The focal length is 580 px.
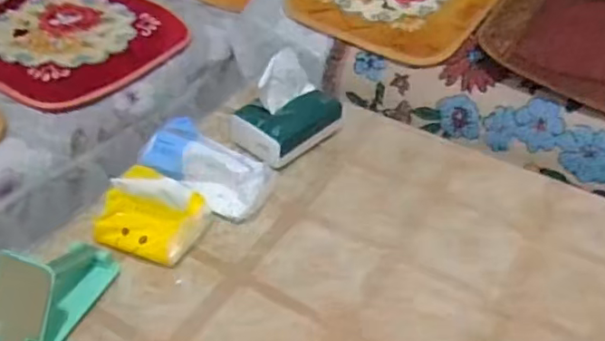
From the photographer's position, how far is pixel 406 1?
119.5cm

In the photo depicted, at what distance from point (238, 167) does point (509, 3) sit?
2.485 feet

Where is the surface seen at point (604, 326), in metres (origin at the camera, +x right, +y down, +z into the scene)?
(0.292, 0.151, 0.561)

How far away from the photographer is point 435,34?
111.4cm

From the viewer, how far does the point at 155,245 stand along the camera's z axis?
0.595 m

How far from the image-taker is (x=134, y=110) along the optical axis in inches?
42.39

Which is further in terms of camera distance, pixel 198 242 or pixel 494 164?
pixel 494 164

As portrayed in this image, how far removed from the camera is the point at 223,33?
1245mm

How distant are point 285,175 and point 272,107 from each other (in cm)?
8.4

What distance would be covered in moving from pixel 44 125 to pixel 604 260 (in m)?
0.842

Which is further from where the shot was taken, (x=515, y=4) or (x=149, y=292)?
(x=515, y=4)

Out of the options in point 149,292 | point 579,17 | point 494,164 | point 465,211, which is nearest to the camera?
point 149,292

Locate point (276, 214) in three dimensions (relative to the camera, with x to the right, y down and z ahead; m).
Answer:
(-0.029, 0.050, 0.655)

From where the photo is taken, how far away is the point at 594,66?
113.5 centimetres

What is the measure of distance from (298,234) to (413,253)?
0.409 ft

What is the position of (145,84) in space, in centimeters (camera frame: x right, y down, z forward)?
(-29.9, -16.3, 110.3)

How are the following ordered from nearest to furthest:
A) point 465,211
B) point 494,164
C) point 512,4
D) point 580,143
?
1. point 465,211
2. point 494,164
3. point 580,143
4. point 512,4

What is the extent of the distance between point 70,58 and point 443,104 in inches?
26.96

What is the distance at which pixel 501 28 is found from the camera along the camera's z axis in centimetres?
107.7

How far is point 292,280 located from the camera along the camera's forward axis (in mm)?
589

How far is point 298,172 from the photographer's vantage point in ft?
2.334

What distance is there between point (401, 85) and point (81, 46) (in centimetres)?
60.6

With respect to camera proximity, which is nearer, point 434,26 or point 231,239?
point 231,239
